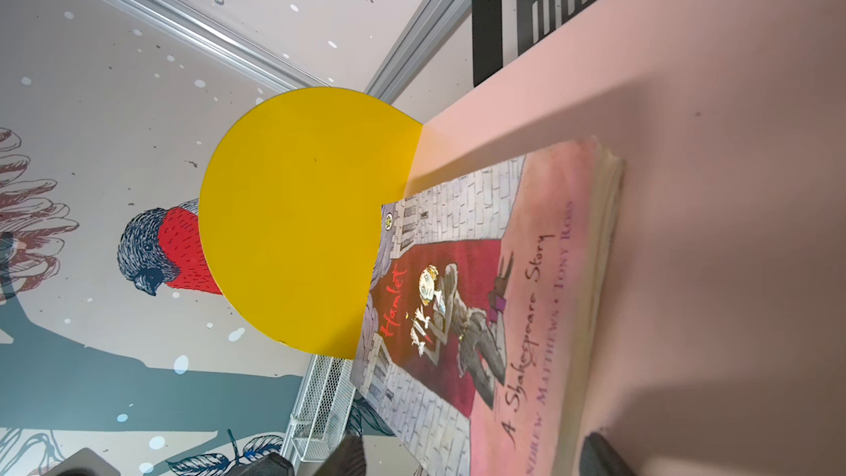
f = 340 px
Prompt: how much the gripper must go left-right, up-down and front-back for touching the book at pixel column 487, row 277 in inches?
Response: Right by 0.3 inches, then up by 0.6 inches, then forward by 2.5 inches

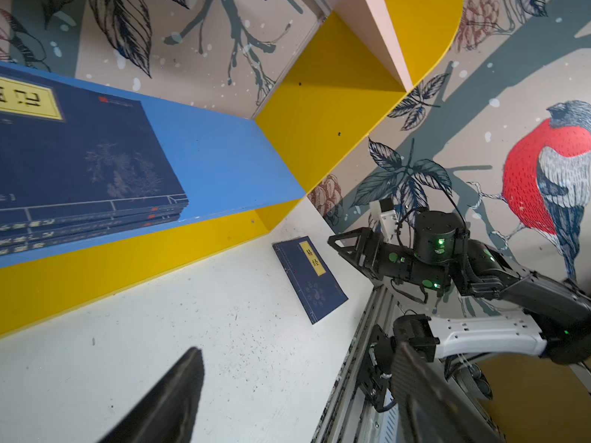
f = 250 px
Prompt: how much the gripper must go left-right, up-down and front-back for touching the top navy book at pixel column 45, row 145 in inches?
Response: Left by 7.4 inches, then up by 1.7 inches, then forward by 5.2 inches

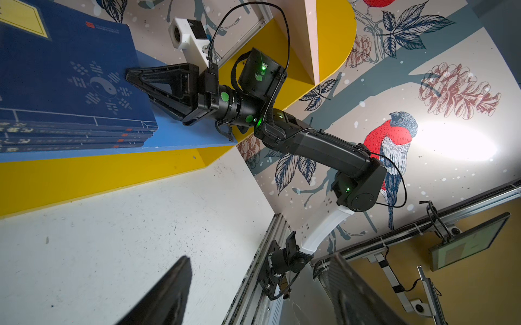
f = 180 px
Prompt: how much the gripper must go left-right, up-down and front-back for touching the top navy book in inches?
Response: Left by 7.1 inches, then up by 3.7 inches, then forward by 5.5 inches

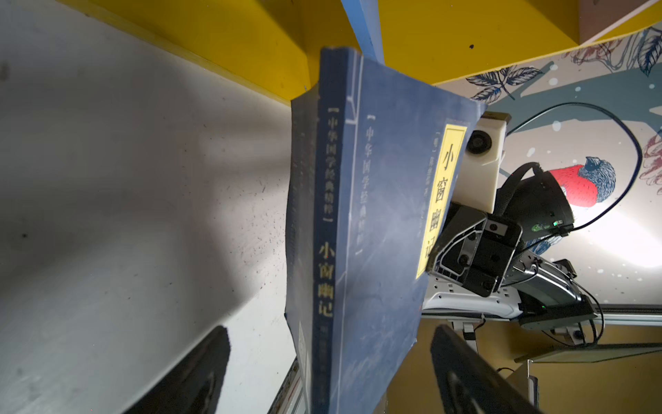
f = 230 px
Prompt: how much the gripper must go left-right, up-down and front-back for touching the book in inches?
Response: Right by 0.7 inches, then up by 2.9 inches, then forward by 0.7 inches

